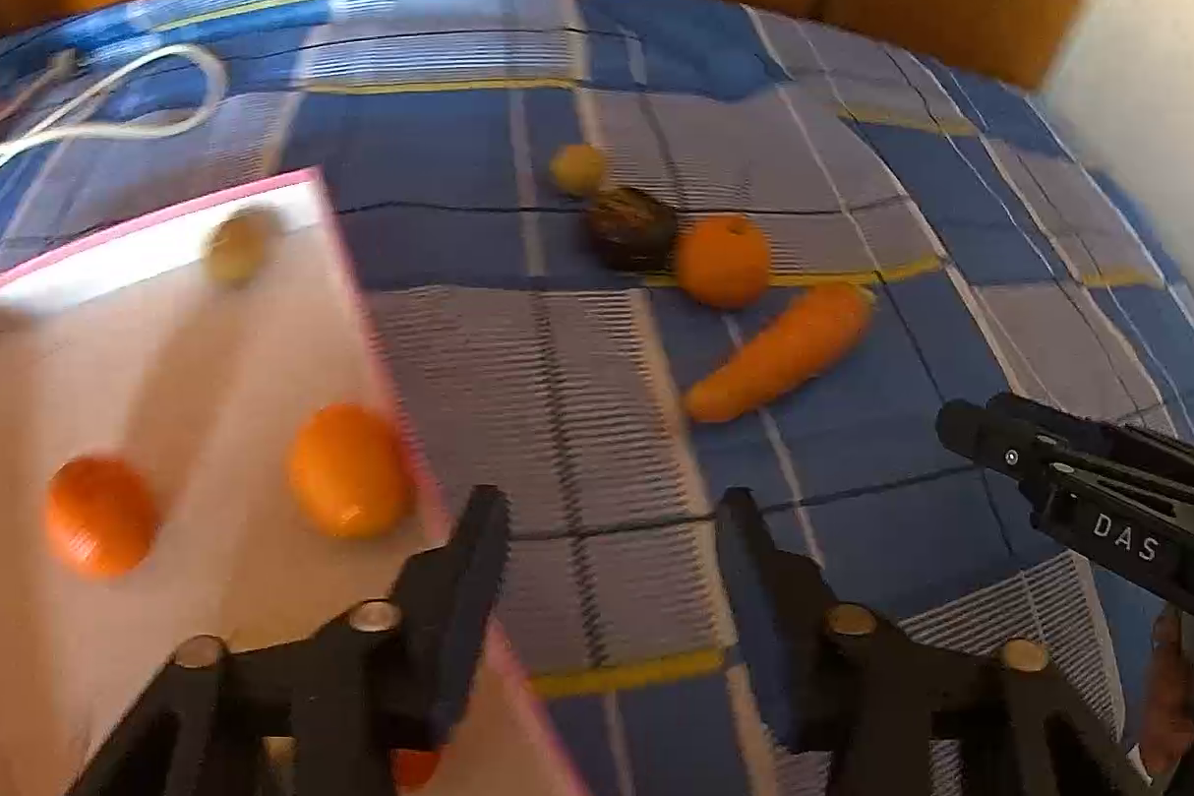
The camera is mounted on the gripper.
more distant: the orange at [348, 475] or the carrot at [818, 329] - The carrot.
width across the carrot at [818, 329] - 2.6 centimetres.
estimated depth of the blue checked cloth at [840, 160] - 32.9 centimetres.
